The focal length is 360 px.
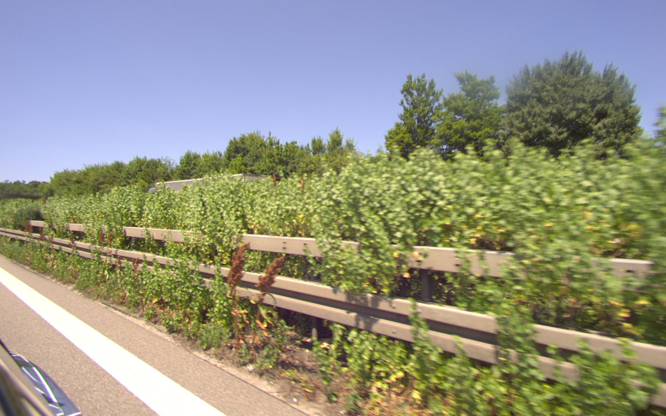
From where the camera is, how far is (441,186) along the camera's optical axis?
2953 mm

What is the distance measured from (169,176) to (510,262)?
6602cm

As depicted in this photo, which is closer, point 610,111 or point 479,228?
point 479,228

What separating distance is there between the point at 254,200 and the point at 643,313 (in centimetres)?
395

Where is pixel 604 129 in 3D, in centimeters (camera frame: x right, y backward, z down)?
(1589, -2117, -446)

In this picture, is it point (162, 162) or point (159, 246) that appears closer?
point (159, 246)

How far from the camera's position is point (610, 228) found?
7.17 feet

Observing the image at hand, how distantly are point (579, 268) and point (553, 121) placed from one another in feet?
80.4

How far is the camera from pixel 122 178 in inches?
2715

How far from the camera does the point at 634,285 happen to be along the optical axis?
6.24 ft

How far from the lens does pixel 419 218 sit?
2828mm

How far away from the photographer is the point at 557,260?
213 centimetres

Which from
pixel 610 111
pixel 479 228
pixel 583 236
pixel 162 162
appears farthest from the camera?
pixel 162 162

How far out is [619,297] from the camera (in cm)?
204

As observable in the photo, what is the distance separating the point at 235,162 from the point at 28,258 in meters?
37.2

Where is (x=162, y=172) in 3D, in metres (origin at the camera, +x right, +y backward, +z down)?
(-29.32, -61.21, -5.92)

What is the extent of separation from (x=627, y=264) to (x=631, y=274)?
0.08 metres

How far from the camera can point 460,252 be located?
2.71m

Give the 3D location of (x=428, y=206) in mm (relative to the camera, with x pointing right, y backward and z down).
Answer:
(772, -2925, -16)

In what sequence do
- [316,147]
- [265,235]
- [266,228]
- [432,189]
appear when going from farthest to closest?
[316,147] → [266,228] → [265,235] → [432,189]

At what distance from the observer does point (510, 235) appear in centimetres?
268

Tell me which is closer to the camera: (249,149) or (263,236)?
(263,236)

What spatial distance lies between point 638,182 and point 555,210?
612 millimetres
